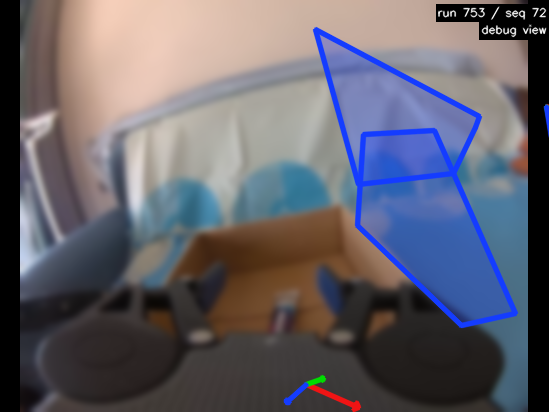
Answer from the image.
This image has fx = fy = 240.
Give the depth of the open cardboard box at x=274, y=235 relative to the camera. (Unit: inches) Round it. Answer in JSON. {"result_in": 17}
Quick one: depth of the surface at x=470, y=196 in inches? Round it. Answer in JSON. {"result_in": 22}
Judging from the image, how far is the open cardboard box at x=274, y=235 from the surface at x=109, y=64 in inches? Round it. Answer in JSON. {"result_in": 41}
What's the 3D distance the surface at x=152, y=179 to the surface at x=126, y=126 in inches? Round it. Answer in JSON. {"result_in": 10}
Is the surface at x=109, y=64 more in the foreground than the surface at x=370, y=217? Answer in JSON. {"result": false}
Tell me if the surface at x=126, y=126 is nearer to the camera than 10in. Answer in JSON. {"result": false}
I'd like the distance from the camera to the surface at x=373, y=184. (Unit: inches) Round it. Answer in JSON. {"result_in": 26}
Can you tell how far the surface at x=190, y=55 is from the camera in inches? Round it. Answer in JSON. {"result_in": 29}
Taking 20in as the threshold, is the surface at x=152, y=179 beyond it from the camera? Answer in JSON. {"result": true}
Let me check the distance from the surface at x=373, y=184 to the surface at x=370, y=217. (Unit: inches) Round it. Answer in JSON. {"result_in": 4}
